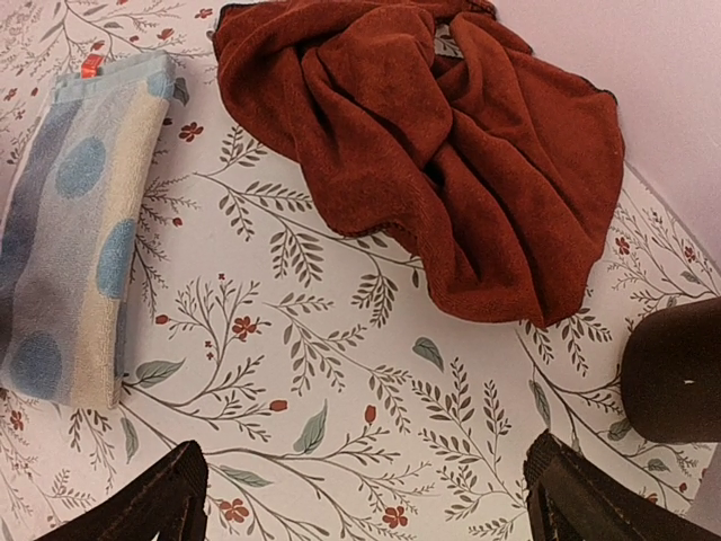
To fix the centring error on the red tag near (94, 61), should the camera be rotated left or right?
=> left
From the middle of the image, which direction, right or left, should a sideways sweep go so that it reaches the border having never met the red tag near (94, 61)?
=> right
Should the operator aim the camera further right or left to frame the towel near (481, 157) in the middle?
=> right
